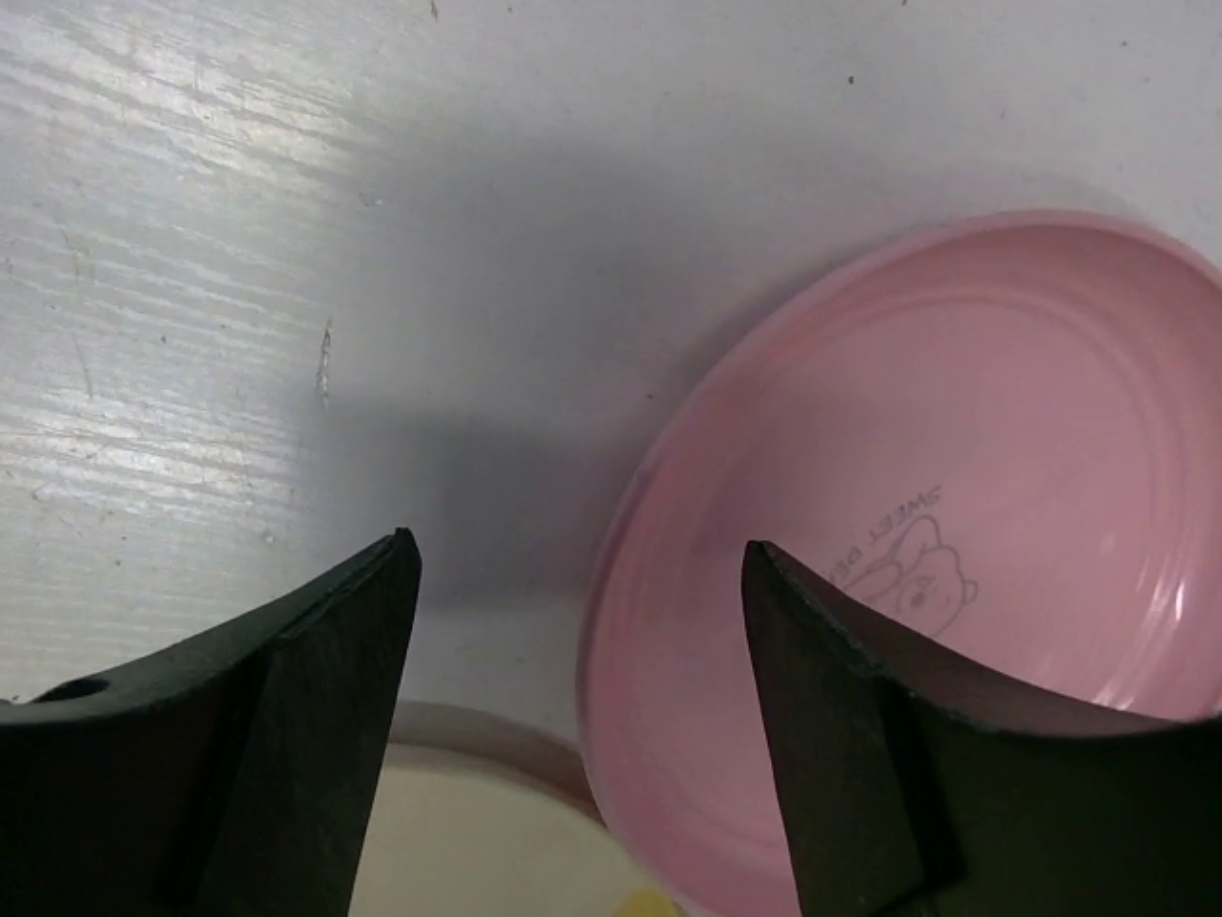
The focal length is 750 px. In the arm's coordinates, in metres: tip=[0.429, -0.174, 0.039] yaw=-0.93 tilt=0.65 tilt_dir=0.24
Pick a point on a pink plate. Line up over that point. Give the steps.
Pink plate: pixel (974, 425)
Where the gripper would land: (551, 507)
Gap right in the image ≈ 0.112 m
Gap up in the image ≈ 0.014 m
Image right, in the arm's axes = (cos(yaw), sin(yaw)) = (cos(-0.93), sin(-0.93)) = (0.598, -0.802)
Image up, in the arm's axes = (-sin(yaw), cos(yaw)) = (0.802, 0.598)
Move = gap right * image right + gap up * image up = 0.112 * (0.598, -0.802) + 0.014 * (0.802, 0.598) = (0.078, -0.081) m
New position = tip + move = (0.429, -0.174) + (0.078, -0.081) = (0.507, -0.255) m
Length of the move = sqrt(0.078^2 + (-0.081)^2) = 0.112 m
Lined up to begin with (within 0.02 m)? 0.112 >= 0.02, so no
